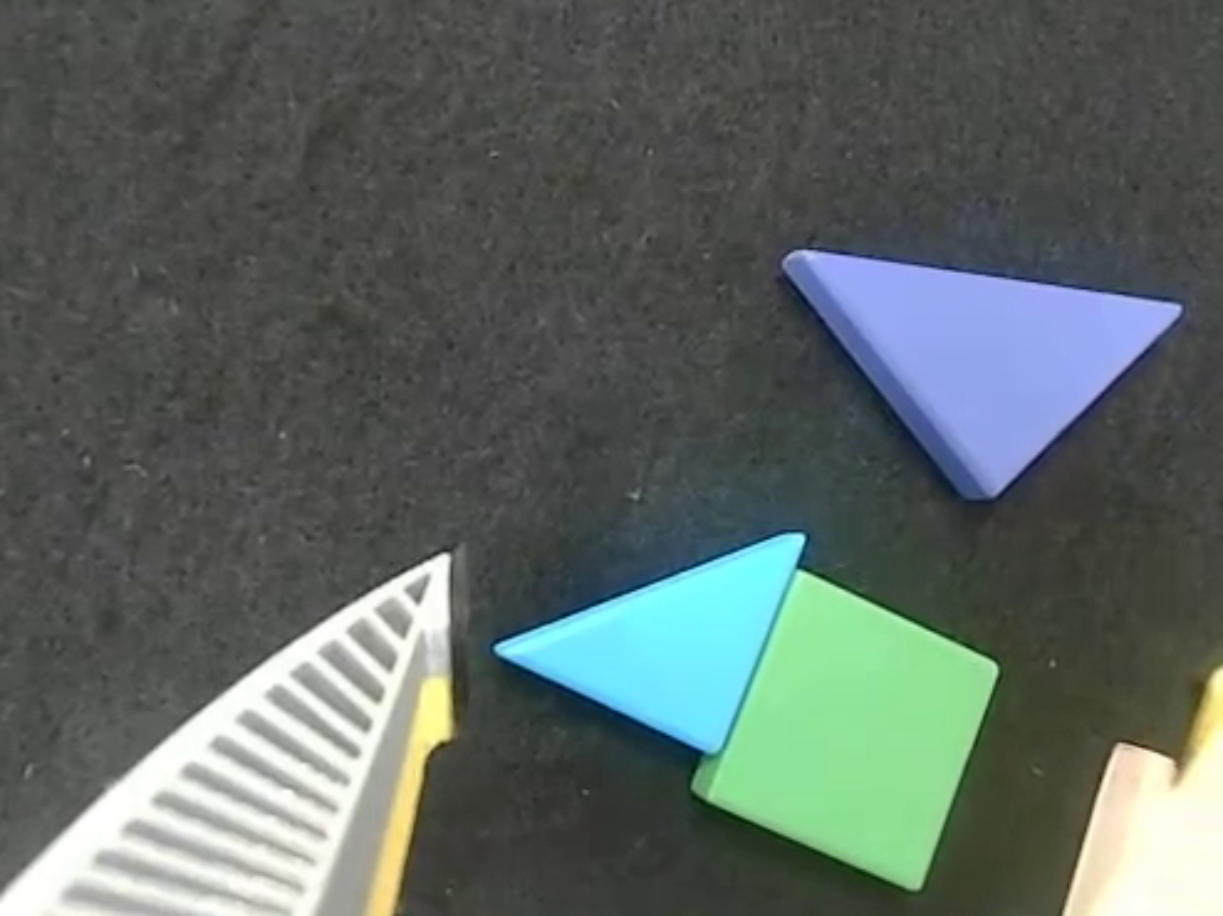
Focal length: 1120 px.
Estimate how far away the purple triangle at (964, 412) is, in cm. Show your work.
True size ≈ 3.2 cm
Opposite edges: (953, 489), (984, 276)
Size in the image = √((984 - 953)² + (489 - 276)²) = 215 px
Depth = focal length × true size / size in the image = 1120 × 3.2 / 215 = 16.7 cm
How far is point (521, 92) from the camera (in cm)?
16.6
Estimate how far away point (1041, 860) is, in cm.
17.1
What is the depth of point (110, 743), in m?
0.15
